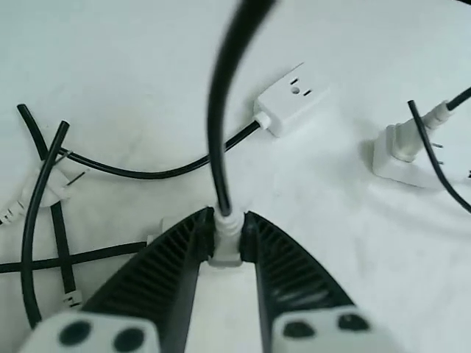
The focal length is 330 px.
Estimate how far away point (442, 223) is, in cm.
21.1
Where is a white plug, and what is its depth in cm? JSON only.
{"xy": [290, 101], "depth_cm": 22.1}
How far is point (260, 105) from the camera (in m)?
0.220
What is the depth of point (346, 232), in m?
0.201
